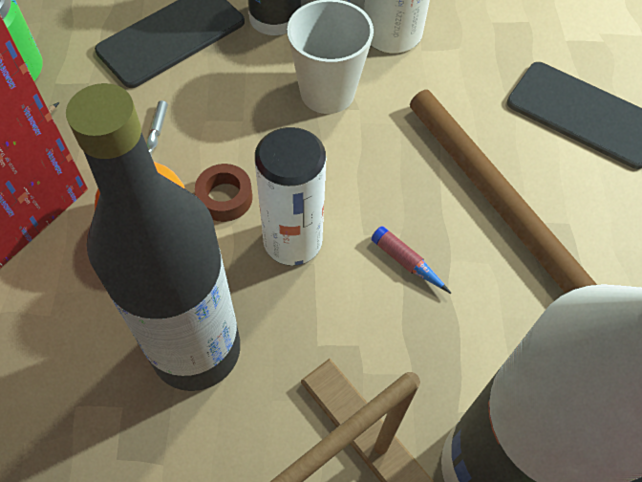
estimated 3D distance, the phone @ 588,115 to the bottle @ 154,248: 49.4 centimetres
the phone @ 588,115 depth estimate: 68.4 centimetres
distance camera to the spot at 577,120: 68.1 centimetres
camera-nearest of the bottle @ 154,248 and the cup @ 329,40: The bottle
